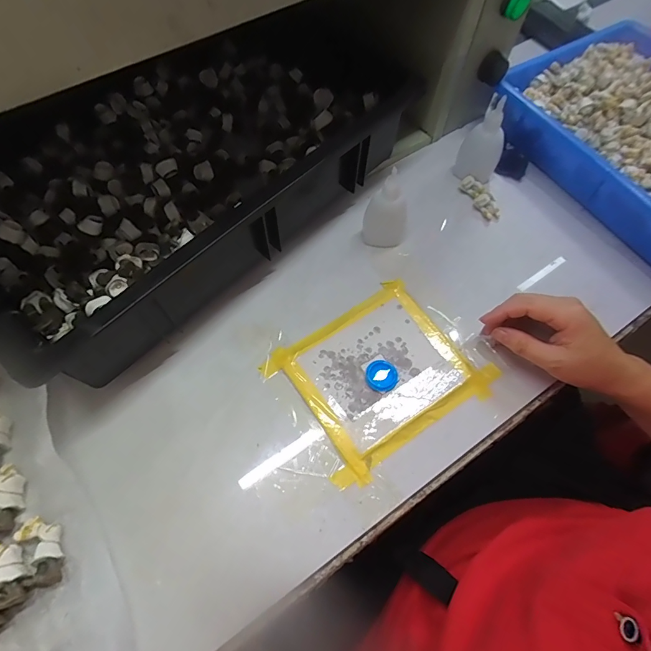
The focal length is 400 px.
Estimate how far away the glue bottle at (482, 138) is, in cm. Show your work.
Endpoints: (498, 94), (460, 179)
True size ≈ 10.5 cm
Apparent size = √((498 − 460)² + (179 − 94)²) = 93 px
Depth = focal length × true size ÷ apparent size = 400 × 10.5 ÷ 93 = 45.2 cm
